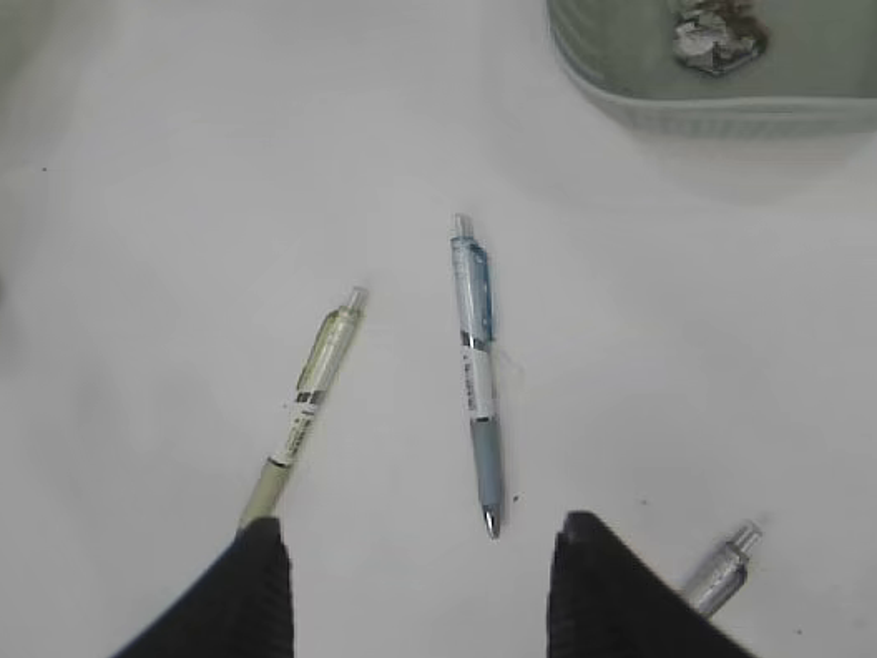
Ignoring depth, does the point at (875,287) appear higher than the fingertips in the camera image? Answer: Yes.
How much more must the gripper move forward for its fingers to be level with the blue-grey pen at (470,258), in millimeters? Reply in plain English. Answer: The forward distance from the fingertips along the gripper's pointing direction to the blue-grey pen at (470,258) is 260 mm.
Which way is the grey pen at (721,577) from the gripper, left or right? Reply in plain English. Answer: Compared with the jaws, the grey pen at (721,577) is off to the right.
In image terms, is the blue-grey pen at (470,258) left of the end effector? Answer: no
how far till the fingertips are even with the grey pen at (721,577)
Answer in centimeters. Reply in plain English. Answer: In the gripper's forward direction, the gap from the tips to the grey pen at (721,577) measures 17.4 cm.
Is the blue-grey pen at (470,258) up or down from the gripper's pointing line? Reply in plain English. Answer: In the gripper frame, the vertical direction toward the blue-grey pen at (470,258) is down.
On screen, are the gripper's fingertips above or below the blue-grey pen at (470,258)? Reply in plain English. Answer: In the picture, the gripper's fingertips are below the blue-grey pen at (470,258).
